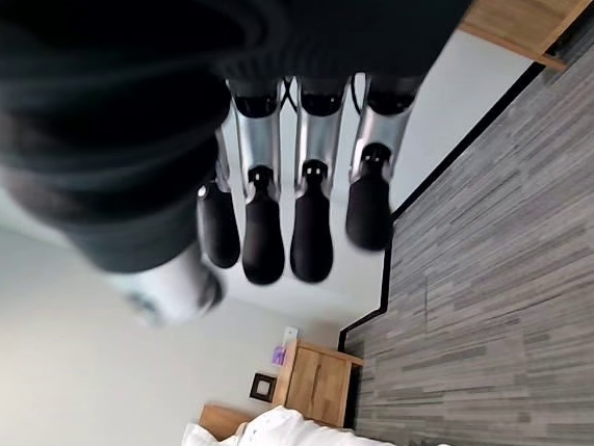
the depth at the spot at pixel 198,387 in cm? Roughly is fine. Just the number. 170
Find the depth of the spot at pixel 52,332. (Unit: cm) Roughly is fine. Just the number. 166
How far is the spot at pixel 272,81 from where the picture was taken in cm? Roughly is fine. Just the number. 10
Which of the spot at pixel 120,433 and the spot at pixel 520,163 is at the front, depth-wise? spot at pixel 520,163
